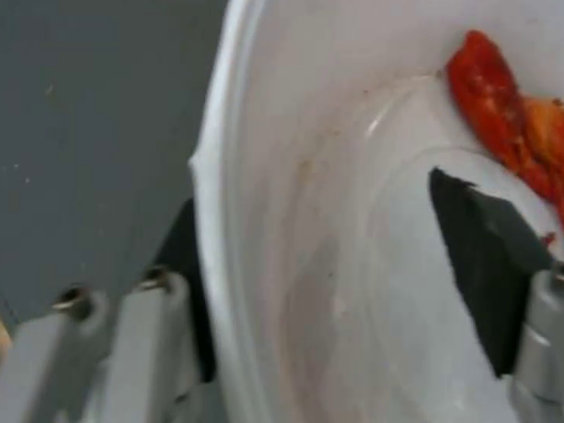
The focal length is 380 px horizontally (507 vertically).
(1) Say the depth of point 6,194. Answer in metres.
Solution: 0.169 meters.
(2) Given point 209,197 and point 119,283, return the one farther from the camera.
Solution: Point 119,283.
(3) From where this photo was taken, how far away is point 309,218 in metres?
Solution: 0.174 meters.
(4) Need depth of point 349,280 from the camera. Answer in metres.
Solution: 0.167 meters.
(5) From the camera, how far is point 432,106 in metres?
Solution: 0.196 meters.
